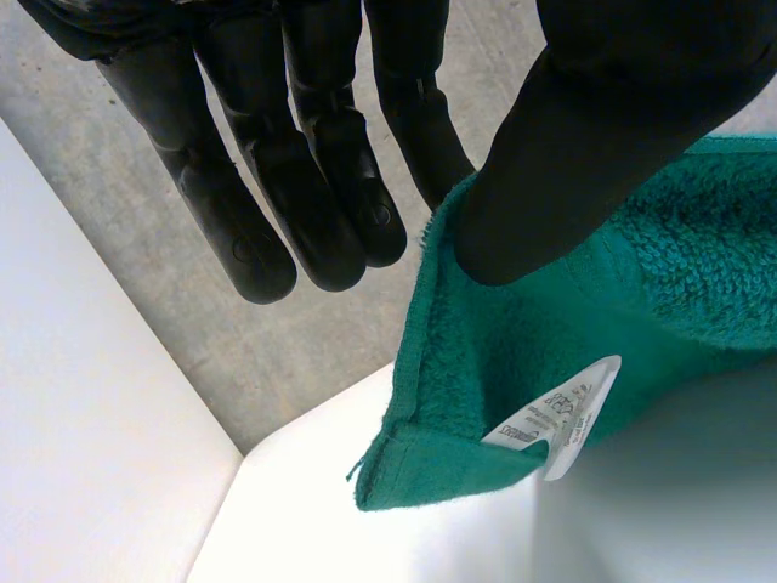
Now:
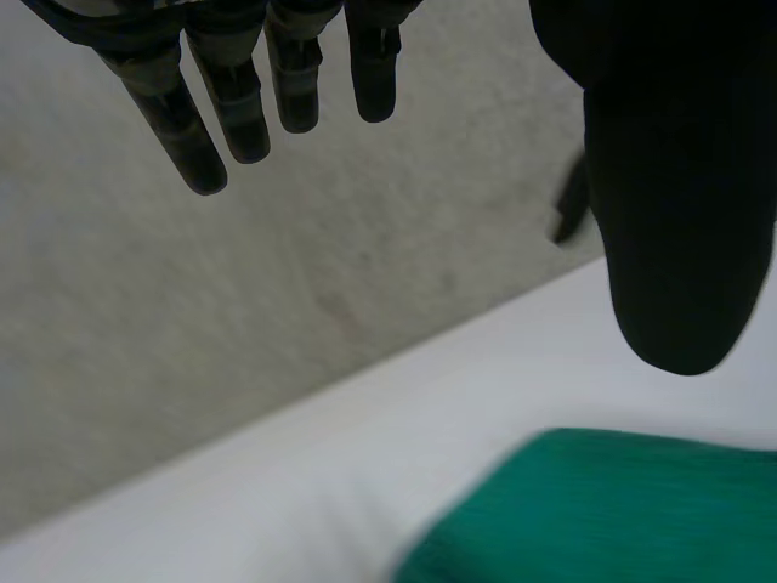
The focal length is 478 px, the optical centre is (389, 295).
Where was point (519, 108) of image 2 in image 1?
out of view
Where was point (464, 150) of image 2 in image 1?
out of view
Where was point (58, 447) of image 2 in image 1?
[353, 322]
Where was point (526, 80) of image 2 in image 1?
out of view
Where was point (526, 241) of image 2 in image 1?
out of view
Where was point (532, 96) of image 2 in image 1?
out of view
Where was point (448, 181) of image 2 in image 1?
out of view
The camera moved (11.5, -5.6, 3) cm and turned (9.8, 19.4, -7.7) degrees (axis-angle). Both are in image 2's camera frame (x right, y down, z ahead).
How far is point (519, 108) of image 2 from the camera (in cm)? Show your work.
In image 1: out of view, so can't triangulate
Depth ≈ 76.9 cm
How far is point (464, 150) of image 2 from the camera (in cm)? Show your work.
In image 1: out of view, so can't triangulate
Depth ≈ 73.5 cm
